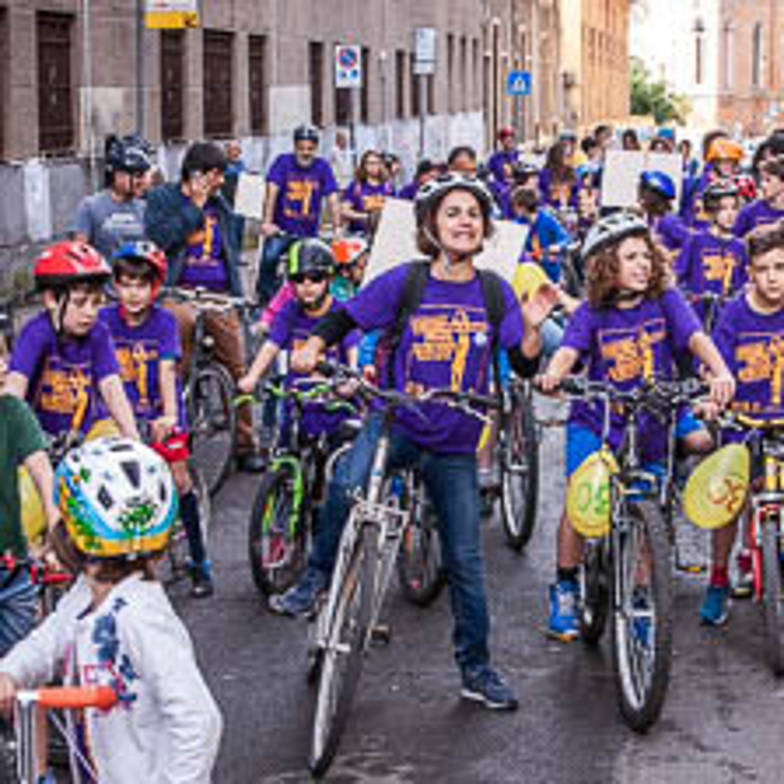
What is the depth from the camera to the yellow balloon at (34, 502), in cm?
555.5
